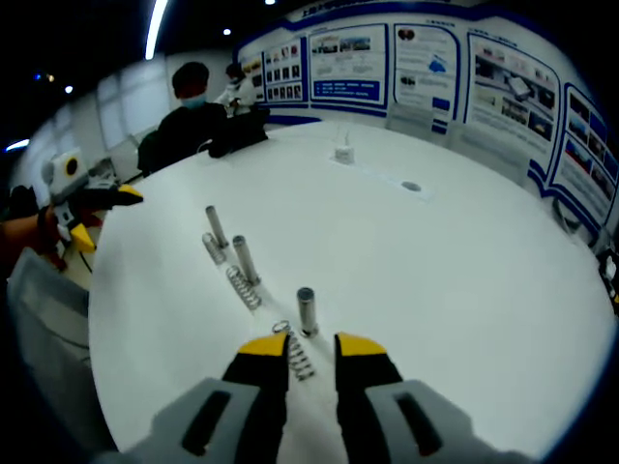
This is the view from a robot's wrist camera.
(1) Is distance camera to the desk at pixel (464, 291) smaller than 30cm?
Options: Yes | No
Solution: Yes
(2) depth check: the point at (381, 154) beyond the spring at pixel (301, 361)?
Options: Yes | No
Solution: Yes
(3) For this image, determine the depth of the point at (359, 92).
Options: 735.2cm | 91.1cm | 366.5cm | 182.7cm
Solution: 182.7cm
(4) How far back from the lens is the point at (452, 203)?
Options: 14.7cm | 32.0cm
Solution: 32.0cm
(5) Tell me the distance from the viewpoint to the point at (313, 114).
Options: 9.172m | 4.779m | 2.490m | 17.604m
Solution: 2.490m
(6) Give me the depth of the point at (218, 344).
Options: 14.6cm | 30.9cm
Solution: 14.6cm
